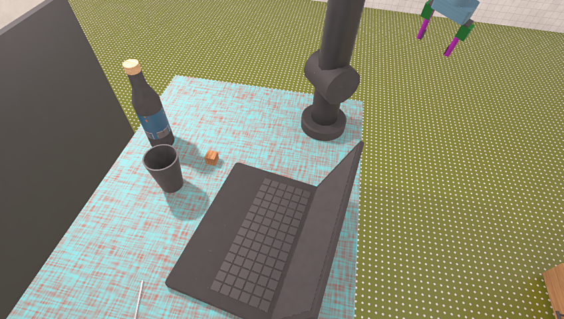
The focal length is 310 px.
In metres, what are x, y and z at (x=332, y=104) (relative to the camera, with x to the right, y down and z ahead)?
(0.116, -0.129, 0.712)

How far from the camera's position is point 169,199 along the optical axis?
2.246 feet

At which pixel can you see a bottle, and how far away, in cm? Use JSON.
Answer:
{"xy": [148, 106], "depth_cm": 67.0}

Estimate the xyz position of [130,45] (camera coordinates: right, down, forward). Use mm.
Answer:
(-1135, -852, 2292)

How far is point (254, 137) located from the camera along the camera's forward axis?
0.809m

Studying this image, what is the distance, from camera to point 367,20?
261.7cm

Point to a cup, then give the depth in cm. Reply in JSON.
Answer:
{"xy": [162, 160], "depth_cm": 68.3}

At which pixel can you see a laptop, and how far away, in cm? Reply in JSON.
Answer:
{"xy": [267, 243], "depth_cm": 61.1}

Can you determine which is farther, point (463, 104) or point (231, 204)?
point (463, 104)

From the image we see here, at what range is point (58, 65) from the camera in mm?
861

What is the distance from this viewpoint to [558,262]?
1303mm

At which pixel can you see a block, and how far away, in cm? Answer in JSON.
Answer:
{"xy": [211, 157], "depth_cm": 73.1}

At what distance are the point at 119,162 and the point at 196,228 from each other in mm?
285

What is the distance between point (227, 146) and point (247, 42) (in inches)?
70.39

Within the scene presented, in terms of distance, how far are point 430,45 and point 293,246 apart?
92.63 inches

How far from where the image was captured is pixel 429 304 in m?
1.187

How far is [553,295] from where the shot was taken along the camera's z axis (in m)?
1.186

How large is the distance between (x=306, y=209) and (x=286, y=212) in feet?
0.145

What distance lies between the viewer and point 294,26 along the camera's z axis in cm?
251.9

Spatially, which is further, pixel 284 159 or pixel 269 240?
pixel 284 159
